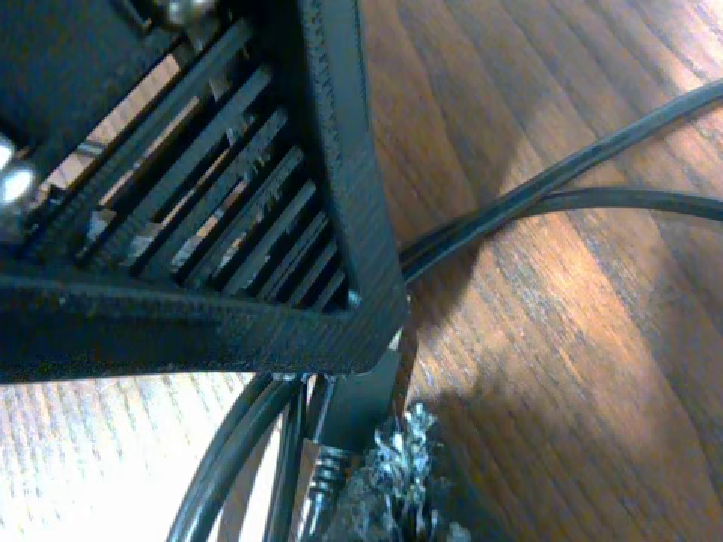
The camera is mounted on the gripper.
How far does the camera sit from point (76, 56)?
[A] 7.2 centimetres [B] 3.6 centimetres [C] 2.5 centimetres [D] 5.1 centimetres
B
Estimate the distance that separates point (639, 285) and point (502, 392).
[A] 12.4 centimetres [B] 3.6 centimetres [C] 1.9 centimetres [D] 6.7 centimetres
B
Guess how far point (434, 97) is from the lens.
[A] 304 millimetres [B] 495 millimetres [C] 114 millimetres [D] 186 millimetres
C
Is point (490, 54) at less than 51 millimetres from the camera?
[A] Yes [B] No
B
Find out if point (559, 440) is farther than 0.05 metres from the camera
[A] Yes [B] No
A
